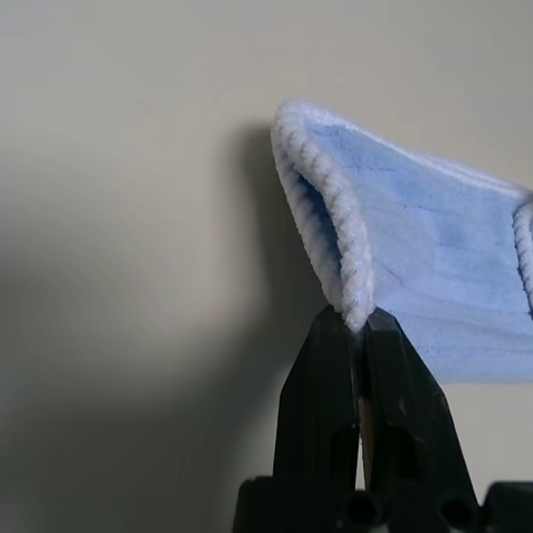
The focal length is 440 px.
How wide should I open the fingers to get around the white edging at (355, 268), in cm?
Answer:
1.8
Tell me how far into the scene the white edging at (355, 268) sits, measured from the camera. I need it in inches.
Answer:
4.4
